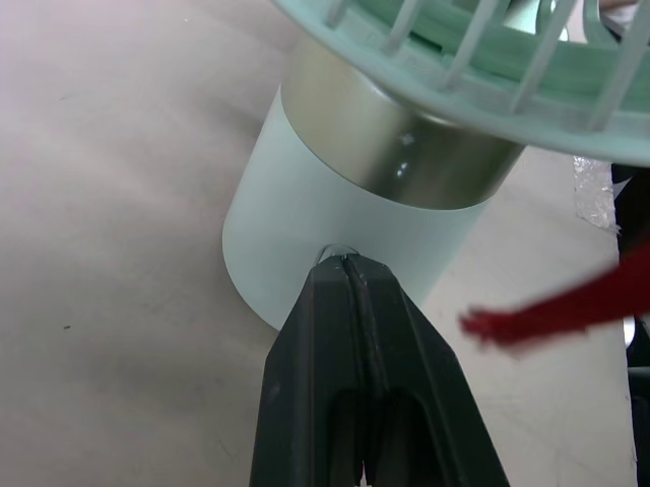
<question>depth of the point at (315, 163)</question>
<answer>0.091 meters</answer>
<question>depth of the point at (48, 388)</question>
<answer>0.095 meters</answer>
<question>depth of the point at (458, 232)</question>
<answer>0.105 meters</answer>
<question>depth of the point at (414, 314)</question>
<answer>0.071 meters</answer>
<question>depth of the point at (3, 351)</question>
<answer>0.097 meters</answer>
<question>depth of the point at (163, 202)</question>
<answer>0.136 meters</answer>
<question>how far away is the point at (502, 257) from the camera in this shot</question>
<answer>0.172 meters</answer>
